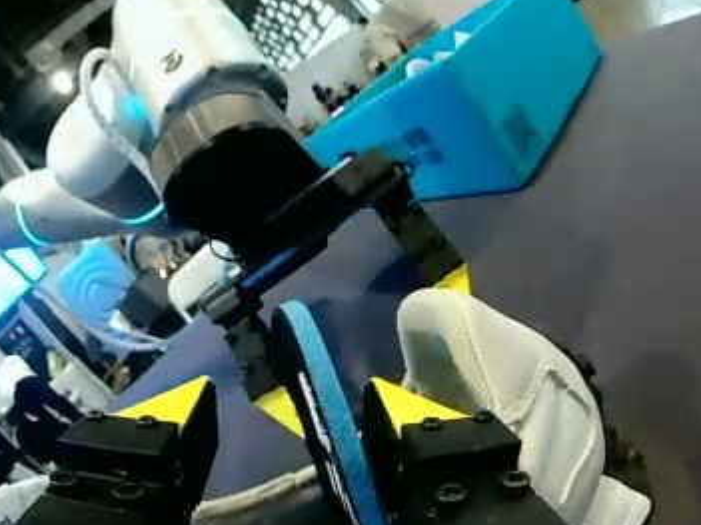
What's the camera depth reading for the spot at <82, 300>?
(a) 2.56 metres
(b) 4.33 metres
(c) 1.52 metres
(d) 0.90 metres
a
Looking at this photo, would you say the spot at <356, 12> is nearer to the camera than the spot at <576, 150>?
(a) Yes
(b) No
b
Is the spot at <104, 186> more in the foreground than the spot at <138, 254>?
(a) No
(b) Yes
b
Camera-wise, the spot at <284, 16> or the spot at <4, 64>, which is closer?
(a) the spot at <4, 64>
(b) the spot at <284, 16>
a
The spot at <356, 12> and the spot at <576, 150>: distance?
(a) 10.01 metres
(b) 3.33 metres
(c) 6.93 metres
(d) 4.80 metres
c
